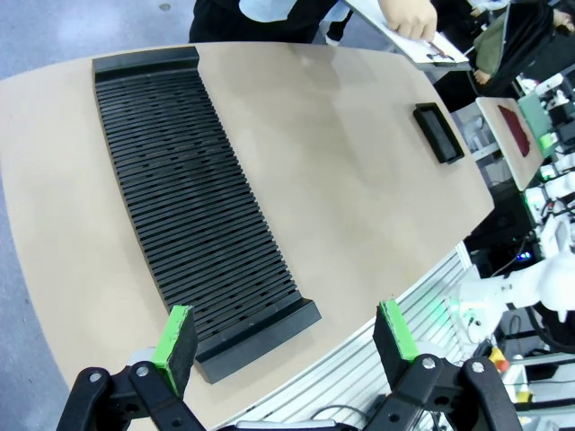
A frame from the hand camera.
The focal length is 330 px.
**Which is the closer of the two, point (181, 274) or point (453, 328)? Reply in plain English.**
Point (181, 274) is nearer the lens.

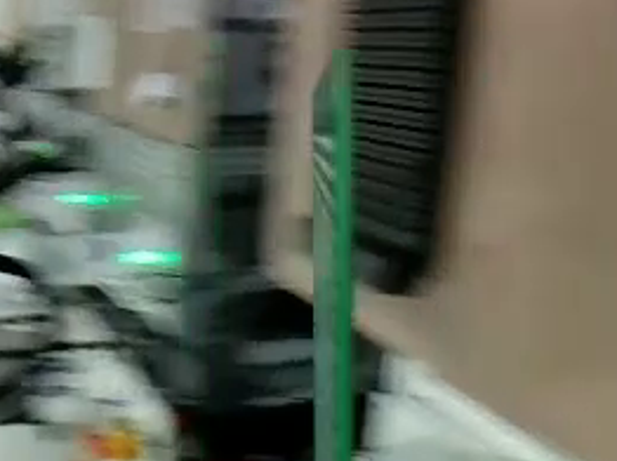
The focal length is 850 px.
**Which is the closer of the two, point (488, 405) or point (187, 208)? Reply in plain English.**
Point (488, 405) is nearer the lens.

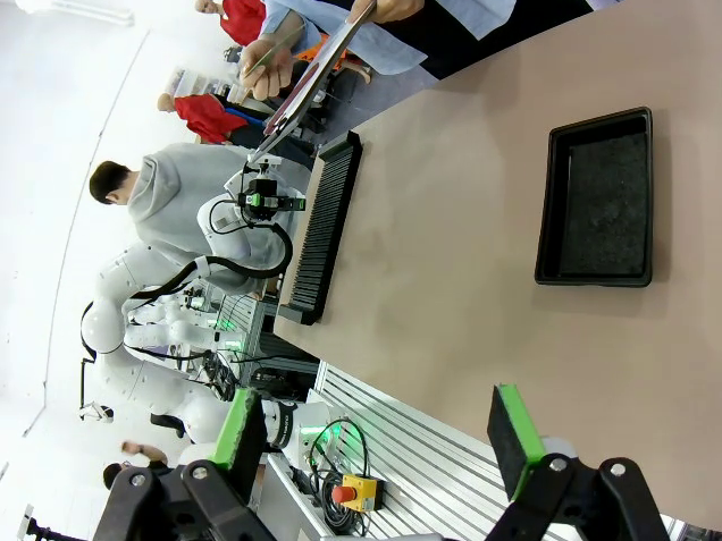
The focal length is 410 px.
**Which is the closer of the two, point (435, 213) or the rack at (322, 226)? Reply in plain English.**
Point (435, 213) is nearer the lens.

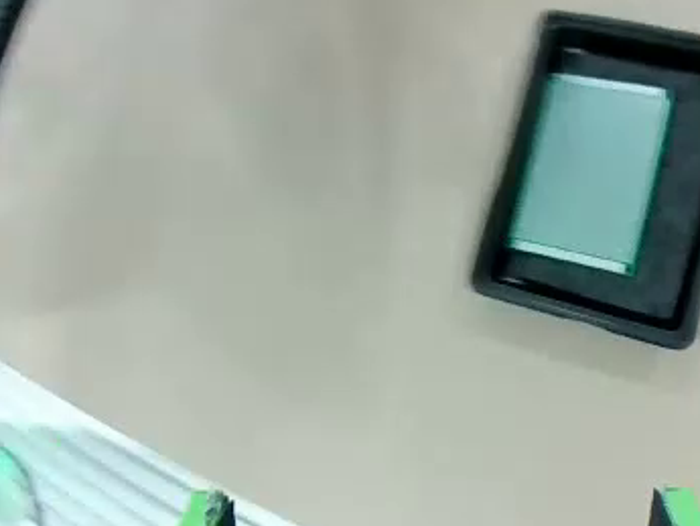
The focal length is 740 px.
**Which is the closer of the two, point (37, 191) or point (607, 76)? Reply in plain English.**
Point (607, 76) is nearer the lens.

